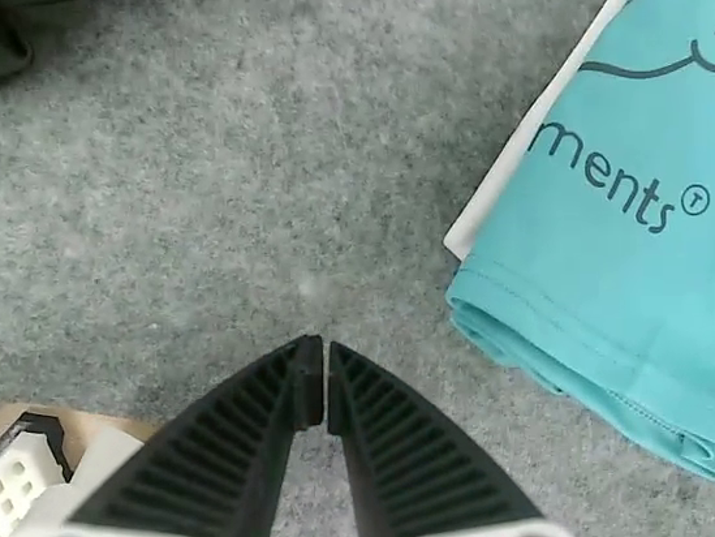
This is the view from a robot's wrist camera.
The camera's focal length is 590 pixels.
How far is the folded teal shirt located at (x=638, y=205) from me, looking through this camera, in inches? The folded teal shirt located at (x=638, y=205) has a depth from the camera of 8.5 in.
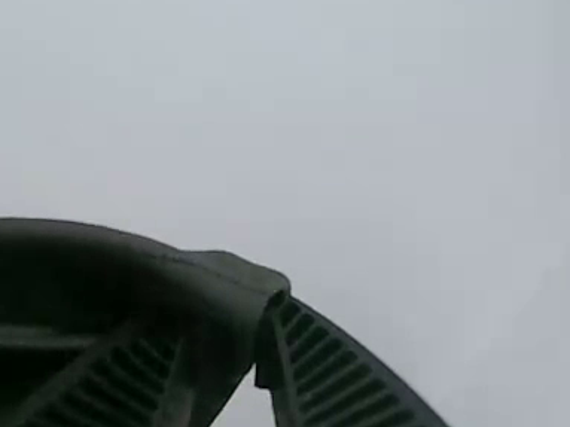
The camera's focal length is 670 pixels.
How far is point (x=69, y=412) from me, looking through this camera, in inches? Point (x=69, y=412) has a depth from the camera of 3.6 in.
